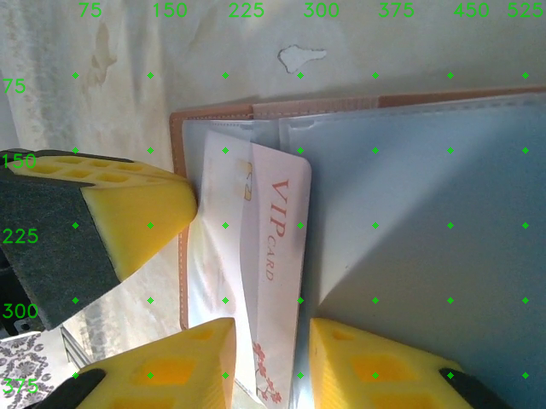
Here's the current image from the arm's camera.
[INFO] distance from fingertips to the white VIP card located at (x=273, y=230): 30mm.
